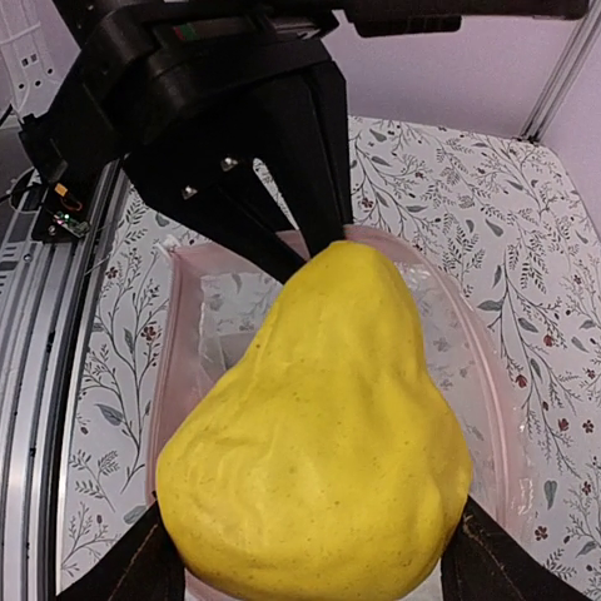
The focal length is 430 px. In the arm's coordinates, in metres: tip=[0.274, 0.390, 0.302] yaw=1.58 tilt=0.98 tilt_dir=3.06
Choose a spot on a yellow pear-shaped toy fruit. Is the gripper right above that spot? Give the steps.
Yellow pear-shaped toy fruit: at (318, 438)
Where the gripper would land: (313, 516)
Error right in the picture: about -0.002 m
Error up in the picture: about 0.014 m
Picture right, in the arm's axes = (cos(yaw), sin(yaw)) = (cos(1.58), sin(1.58)) = (-0.009, 1.000)
Picture up, in the arm's axes = (-sin(yaw), cos(yaw)) = (-1.000, -0.009)
Move = error right * picture right + error up * picture up = -0.002 * (-0.009, 1.000) + 0.014 * (-1.000, -0.009) = (-0.014, -0.002) m
Target = tip + move = (0.274, 0.390) + (-0.014, -0.002) = (0.260, 0.388) m
Length of the move = sqrt((-0.014)^2 + (-0.002)^2) = 0.014 m
Lined up (within 0.02 m)? 0.014 < 0.02, so yes
